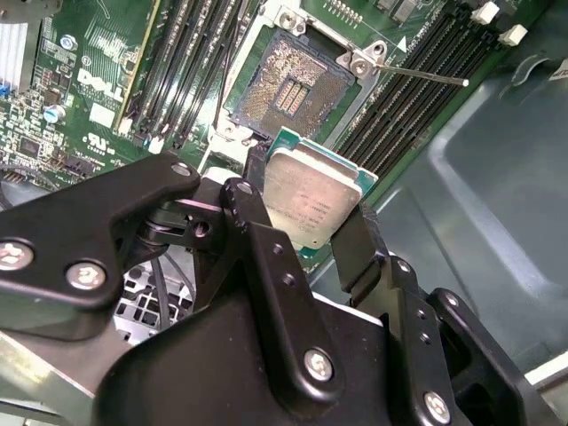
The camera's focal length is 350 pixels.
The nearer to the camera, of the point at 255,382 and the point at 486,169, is the point at 255,382.
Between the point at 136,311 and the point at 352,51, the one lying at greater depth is the point at 136,311.
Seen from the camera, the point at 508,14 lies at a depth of 0.172 meters.
